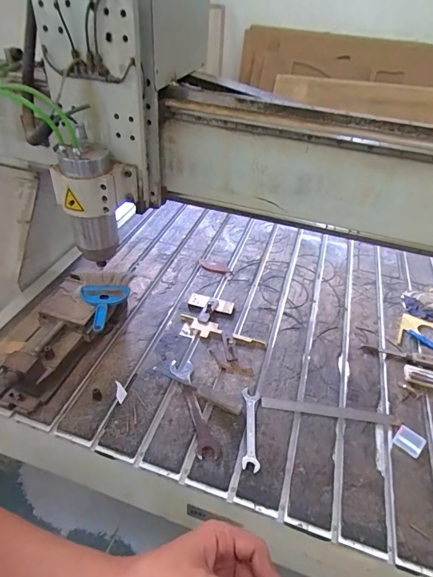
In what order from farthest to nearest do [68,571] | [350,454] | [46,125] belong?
[350,454]
[46,125]
[68,571]

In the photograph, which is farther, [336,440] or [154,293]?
[154,293]

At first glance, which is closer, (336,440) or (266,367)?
(336,440)

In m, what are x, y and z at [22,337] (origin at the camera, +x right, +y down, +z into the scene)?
(-0.498, 0.125, 0.928)

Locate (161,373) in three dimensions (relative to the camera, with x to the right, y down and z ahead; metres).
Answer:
(-0.136, 0.211, 0.899)

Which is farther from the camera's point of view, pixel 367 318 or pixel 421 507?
pixel 367 318

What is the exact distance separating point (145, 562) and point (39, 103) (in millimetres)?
729

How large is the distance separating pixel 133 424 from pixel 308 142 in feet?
2.352

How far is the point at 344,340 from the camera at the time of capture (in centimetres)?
103.3

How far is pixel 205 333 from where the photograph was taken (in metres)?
1.012

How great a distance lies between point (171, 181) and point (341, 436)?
0.734m

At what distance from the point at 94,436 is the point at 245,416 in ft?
1.087

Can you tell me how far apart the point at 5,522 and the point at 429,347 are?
1.047 m

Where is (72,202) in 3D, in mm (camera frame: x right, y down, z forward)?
(-299, -177, 750)

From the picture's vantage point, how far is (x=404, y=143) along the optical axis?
0.709 meters

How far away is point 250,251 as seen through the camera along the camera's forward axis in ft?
4.446

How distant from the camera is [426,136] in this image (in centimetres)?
70.3

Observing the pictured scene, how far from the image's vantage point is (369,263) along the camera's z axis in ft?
4.415

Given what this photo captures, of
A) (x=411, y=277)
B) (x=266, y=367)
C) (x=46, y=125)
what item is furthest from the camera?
(x=411, y=277)

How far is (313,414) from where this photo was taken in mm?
848

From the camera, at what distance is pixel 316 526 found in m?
0.672

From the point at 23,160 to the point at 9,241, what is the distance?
0.260 m

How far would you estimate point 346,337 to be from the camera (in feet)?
3.423
